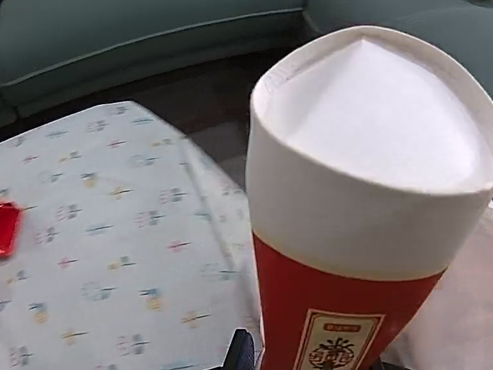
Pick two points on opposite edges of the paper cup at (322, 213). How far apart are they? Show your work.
Actual span ≈ 3.8 cm
Opposite edges: (246, 163), (434, 287)
Span in pixels = √((434 − 246)² + (287 − 163)²) = 225 px
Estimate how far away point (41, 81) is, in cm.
61.1
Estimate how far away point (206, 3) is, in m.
0.681
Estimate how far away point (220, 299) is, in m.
0.295
